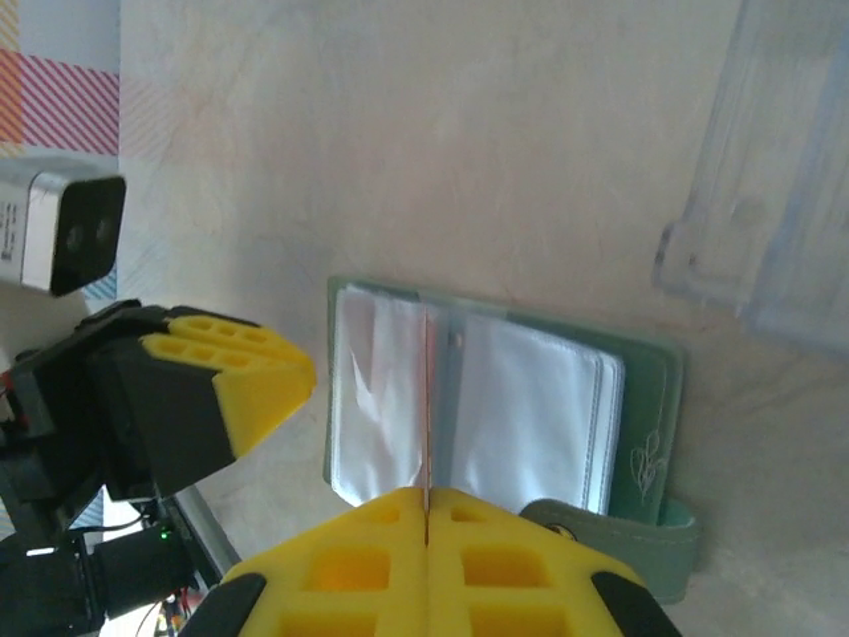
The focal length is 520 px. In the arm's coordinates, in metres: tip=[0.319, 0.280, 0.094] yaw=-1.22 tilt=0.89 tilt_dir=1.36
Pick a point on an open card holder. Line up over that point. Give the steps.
Open card holder: pixel (650, 400)
Going straight down, the gripper lands at: (627, 436)
Offset right in the image ~ 0.006 m
Offset up in the image ~ 0.011 m
Image right, in the arm's axes = (cos(yaw), sin(yaw)) = (cos(-1.22), sin(-1.22)) = (0.344, -0.939)
Image up, in the arm's axes = (-sin(yaw), cos(yaw)) = (0.939, 0.344)
Move = offset right * image right + offset up * image up = 0.006 * (0.344, -0.939) + 0.011 * (0.939, 0.344) = (0.012, -0.002) m
New position = tip + move = (0.319, 0.280) + (0.012, -0.002) = (0.331, 0.278) m
Length of the move = sqrt(0.012**2 + (-0.002)**2) = 0.012 m
Lined up before moving (within 0.02 m)? 0.012 < 0.02, so yes
